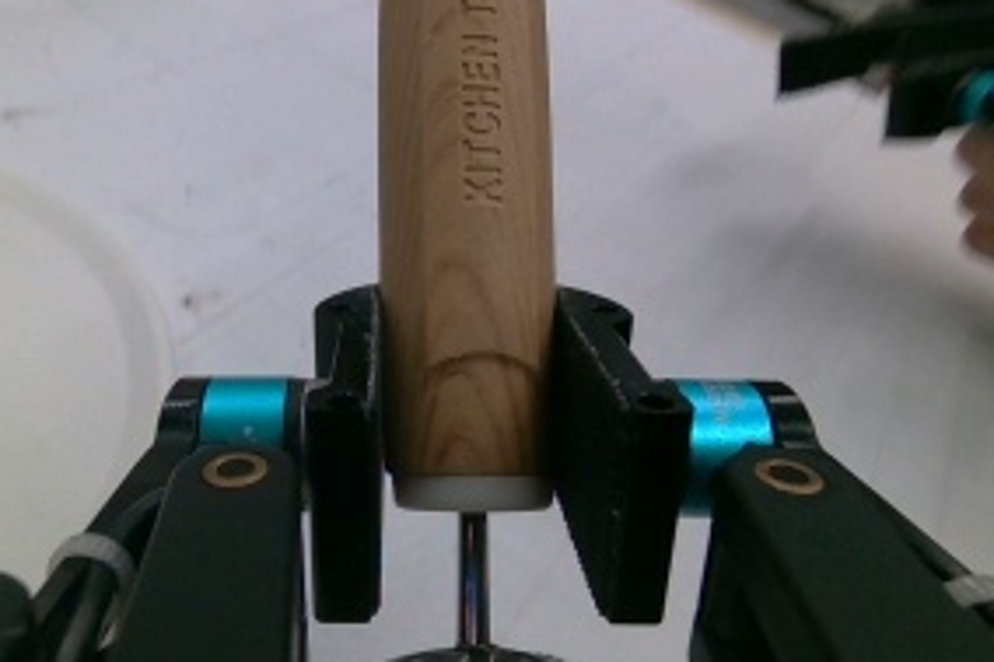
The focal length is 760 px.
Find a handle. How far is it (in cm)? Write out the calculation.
Pixel: (467, 117)
Endpoints: (384, 206), (552, 202)
Apparent size = sqrt((552 - 384)**2 + (206 - 202)**2) = 168 px
True size ~ 2.0 cm
Depth = focal length * true size / apparent size = 760 * 2.0 / 168 = 9.0 cm
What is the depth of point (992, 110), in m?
0.30
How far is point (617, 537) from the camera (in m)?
0.07
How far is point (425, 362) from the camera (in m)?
0.08
